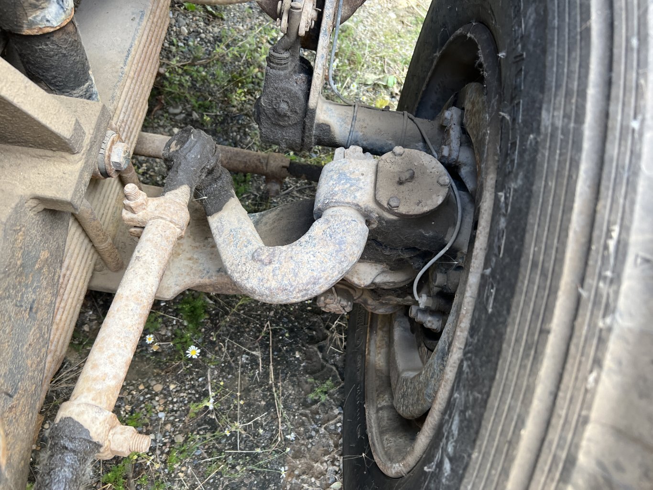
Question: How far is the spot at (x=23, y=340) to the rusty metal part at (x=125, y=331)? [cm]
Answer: 14.9

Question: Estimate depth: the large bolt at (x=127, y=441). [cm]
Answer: 83.9

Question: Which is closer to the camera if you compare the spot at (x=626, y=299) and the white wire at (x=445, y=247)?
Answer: spot at (x=626, y=299)

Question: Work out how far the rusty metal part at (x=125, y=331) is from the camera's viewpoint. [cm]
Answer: 88.5

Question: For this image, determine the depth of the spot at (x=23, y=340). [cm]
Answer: 93.5

